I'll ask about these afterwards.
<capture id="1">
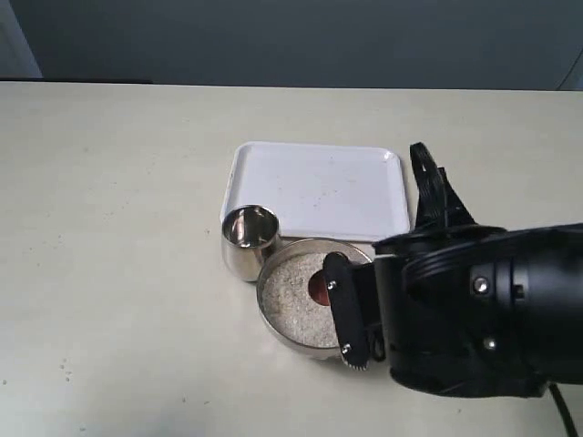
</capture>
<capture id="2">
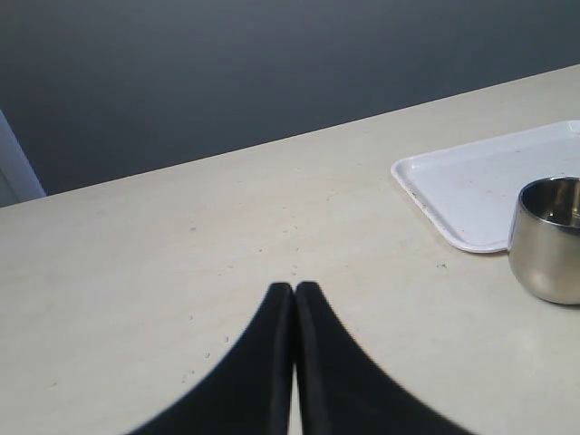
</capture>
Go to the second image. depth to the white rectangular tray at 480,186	506 millimeters
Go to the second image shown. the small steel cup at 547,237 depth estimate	324 millimeters
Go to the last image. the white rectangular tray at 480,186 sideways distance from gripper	right: 215 millimeters
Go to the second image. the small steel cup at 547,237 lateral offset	right: 185 millimeters
